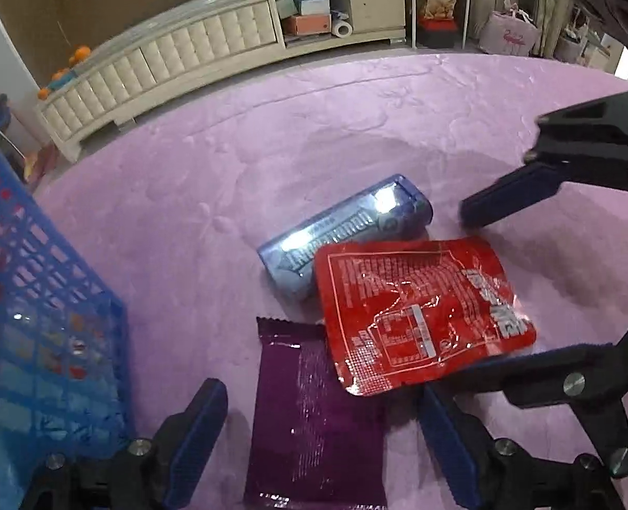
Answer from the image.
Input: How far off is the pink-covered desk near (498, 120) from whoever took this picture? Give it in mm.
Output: 197
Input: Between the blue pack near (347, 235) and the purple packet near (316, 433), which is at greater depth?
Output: blue pack
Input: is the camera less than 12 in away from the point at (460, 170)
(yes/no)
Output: Yes
